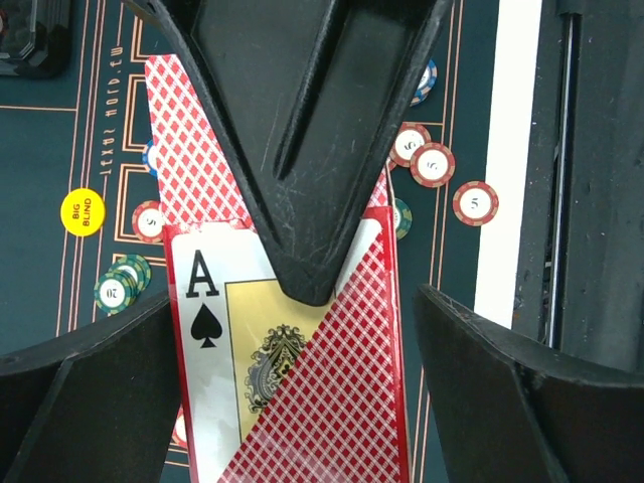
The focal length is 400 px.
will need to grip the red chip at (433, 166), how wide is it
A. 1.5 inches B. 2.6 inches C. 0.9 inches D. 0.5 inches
A
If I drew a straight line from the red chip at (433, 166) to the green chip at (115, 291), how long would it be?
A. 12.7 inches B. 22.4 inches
A
